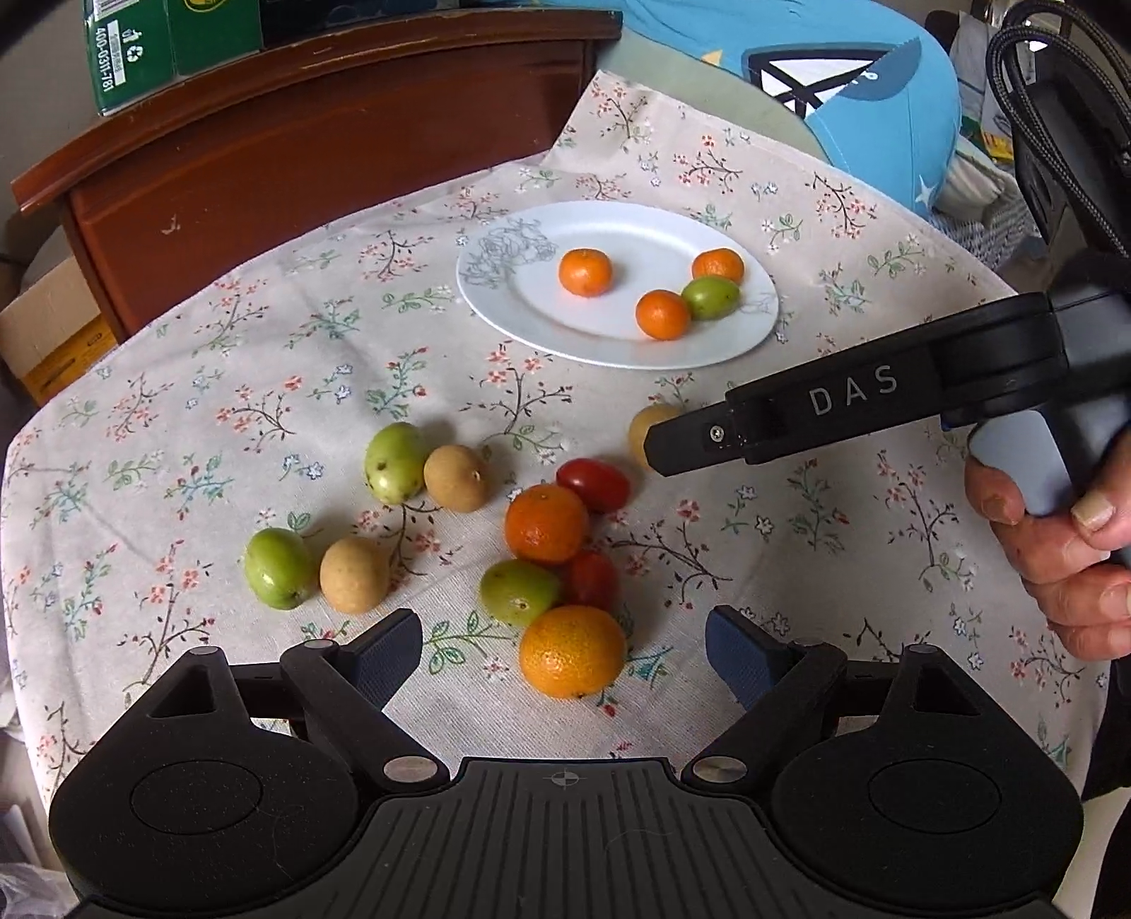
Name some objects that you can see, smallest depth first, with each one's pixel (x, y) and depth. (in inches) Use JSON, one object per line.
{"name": "red cherry tomato", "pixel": [590, 578], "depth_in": 7.5}
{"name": "red cherry tomato", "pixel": [603, 488], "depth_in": 8.4}
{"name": "brown wooden headboard", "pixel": [170, 192], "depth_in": 9.2}
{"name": "white oval plate", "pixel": [506, 272], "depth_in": 12.4}

